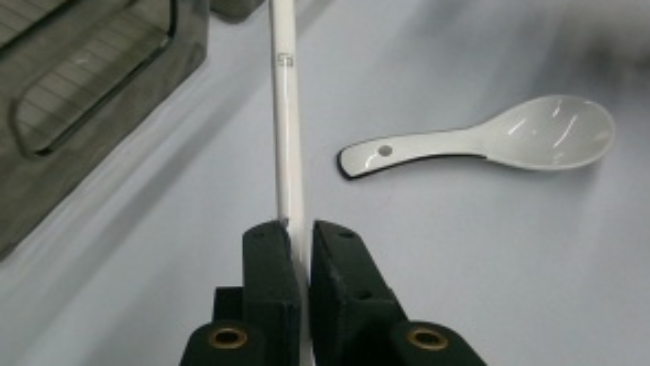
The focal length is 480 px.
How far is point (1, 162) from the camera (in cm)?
14.9
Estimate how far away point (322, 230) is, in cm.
9.3
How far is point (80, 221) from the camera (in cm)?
19.1
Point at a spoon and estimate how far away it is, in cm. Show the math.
Pixel: (551, 133)
Edge pixels: (337, 157), (613, 126)
Size in pixels = √((613 − 337)² + (157 − 126)²) = 278 px
Actual size ≈ 13.3 cm
Distance = focal length × actual size ÷ size in pixels = 480 × 13.3 ÷ 278 = 23.0 cm
